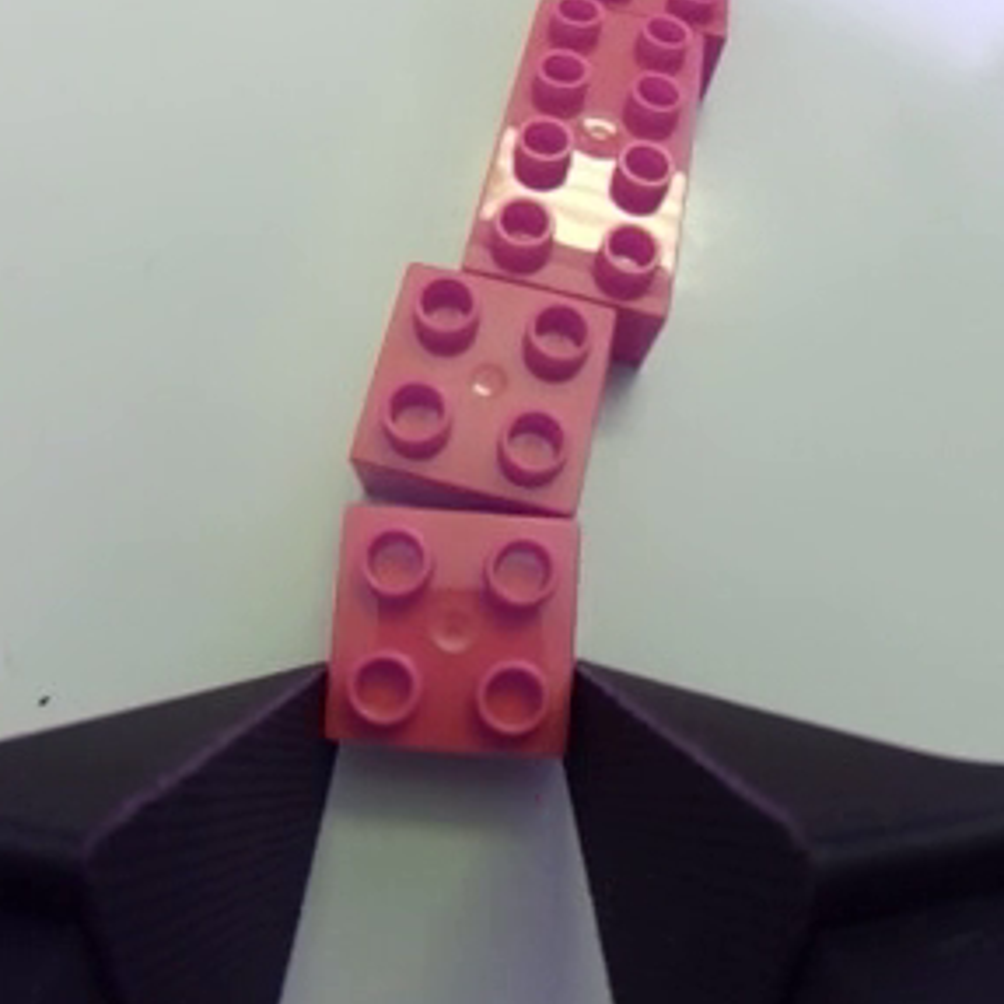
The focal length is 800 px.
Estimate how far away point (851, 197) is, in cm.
13.7
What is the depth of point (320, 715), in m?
0.092
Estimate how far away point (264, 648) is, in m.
0.118
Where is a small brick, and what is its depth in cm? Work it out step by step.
Position in the image: (460, 582)
Endpoints: (444, 749), (463, 512)
Size in the image = √((463 − 444)² + (749 − 512)²) = 238 px
Physical size ≈ 2.9 cm
Depth = focal length × physical size ÷ size in the image = 800 × 2.9 ÷ 238 = 9.7 cm
